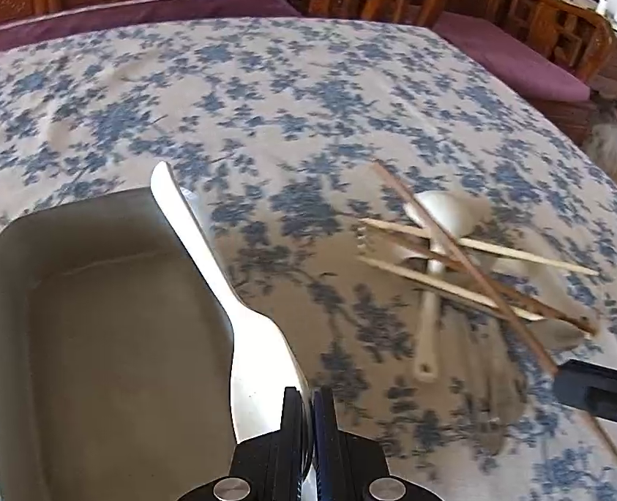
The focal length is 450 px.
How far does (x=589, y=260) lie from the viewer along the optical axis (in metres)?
0.359

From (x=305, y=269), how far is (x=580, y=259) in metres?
0.257

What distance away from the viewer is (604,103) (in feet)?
4.641

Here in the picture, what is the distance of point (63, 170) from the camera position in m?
0.330

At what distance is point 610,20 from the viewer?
4.448ft

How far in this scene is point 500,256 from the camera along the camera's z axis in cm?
31.6

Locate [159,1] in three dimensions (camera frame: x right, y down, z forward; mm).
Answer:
(-382, -658, 1000)

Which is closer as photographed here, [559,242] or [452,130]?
[559,242]

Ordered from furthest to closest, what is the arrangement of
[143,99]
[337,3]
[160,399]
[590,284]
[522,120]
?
[337,3] > [522,120] > [143,99] > [590,284] > [160,399]

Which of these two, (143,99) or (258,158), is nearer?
(258,158)

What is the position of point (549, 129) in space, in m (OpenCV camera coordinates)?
(0.333, -0.175, 0.548)

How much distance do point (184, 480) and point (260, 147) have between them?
28.0cm

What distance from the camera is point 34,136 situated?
0.360 meters

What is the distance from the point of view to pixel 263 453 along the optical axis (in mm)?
89

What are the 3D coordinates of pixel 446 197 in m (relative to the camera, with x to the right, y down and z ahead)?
(0.102, -0.040, 0.323)

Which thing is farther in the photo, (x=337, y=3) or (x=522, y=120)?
(x=337, y=3)

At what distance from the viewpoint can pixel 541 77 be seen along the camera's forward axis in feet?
3.309

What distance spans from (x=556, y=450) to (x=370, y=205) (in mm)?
226

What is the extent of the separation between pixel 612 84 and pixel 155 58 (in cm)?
159.2

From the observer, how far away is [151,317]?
0.248 metres

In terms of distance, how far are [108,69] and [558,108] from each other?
1110mm

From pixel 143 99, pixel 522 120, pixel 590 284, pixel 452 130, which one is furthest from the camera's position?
pixel 522 120

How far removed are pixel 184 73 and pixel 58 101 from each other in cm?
14.5
